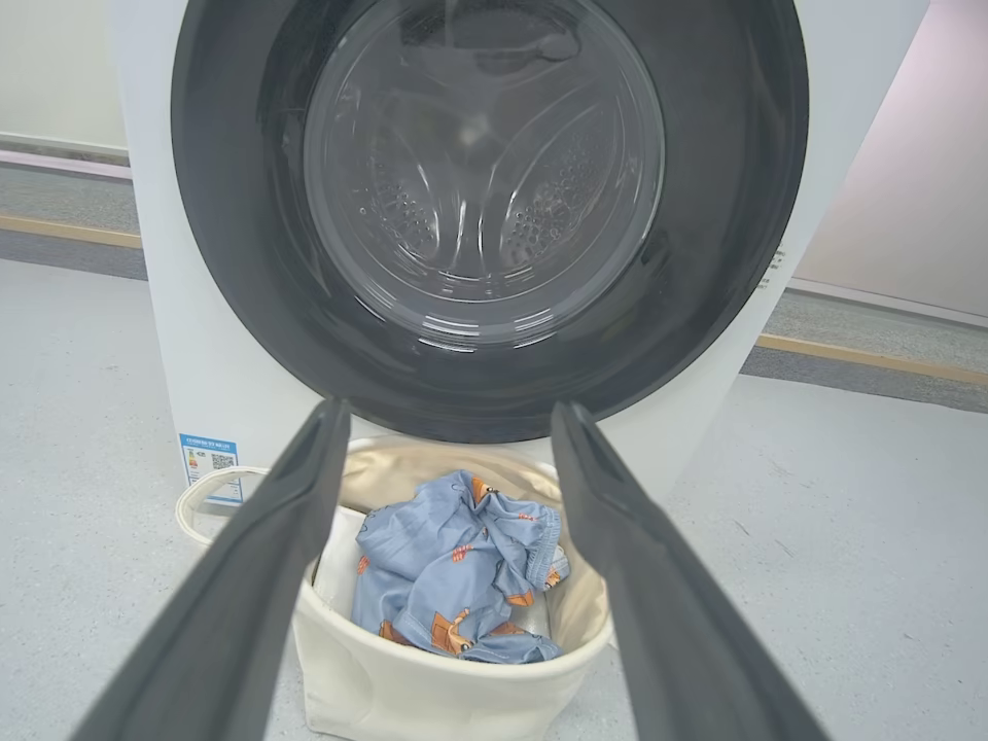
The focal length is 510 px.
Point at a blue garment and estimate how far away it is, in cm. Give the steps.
Position in the image: (462, 559)
Opposite edges: (365, 555), (566, 575)
Span in pixels = √((566 − 365)² + (575 − 555)²) = 202 px
Physical span ≈ 19.7 cm
Depth = focal length × physical span / span in pixels = 510 × 19.7 / 202 = 49.7 cm
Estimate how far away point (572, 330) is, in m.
0.50
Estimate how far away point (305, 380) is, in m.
0.51
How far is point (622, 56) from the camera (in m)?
0.37
